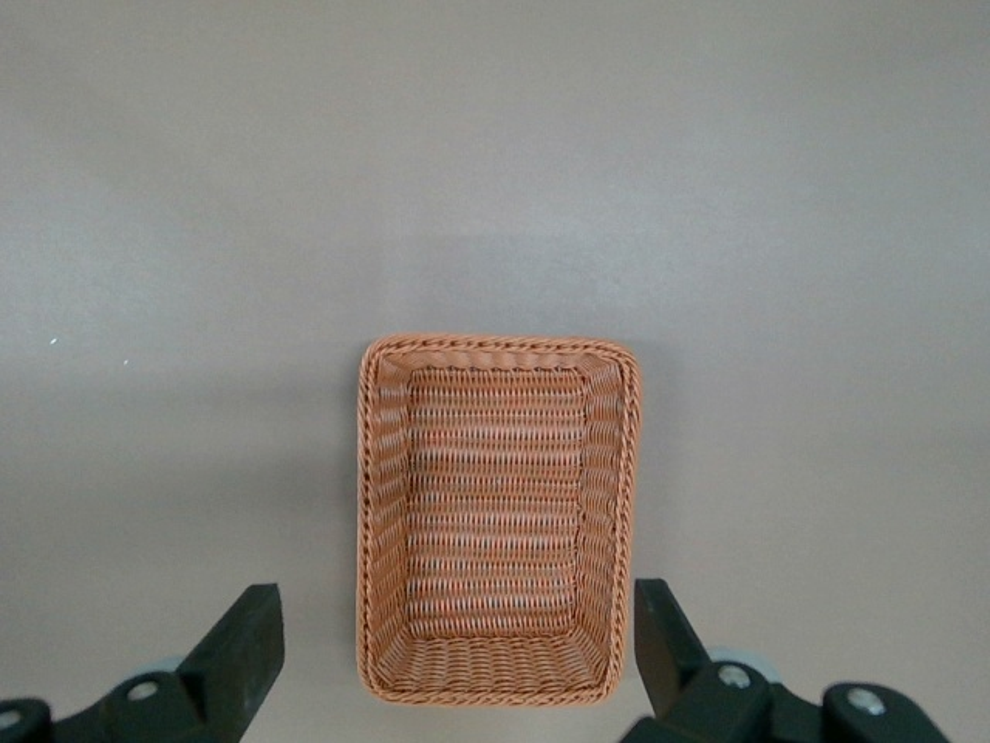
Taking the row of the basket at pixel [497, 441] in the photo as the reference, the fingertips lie below it.
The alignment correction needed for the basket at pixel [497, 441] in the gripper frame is 0.5 inches to the right and 2.2 inches down.
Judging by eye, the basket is 23.0 inches from the camera.
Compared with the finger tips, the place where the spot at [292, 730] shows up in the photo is lower.
